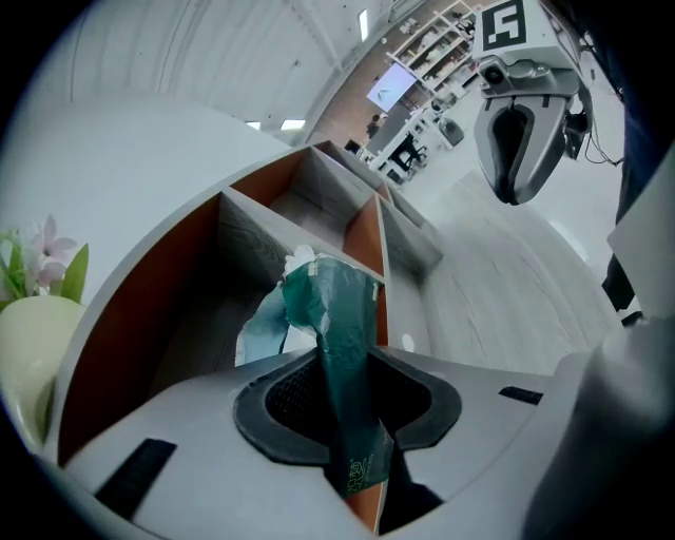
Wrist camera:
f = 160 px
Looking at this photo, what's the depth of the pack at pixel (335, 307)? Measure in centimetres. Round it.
The camera is 11 cm from the pack at pixel (335, 307).
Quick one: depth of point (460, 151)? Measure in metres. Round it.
I'd say 1.57 m.
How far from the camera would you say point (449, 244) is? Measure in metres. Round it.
Roughly 0.50 m.
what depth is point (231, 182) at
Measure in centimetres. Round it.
The camera is 13 cm from point (231, 182).
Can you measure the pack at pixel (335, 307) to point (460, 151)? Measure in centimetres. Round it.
About 277 cm apart.
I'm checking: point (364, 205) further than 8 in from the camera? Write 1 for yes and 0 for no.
1
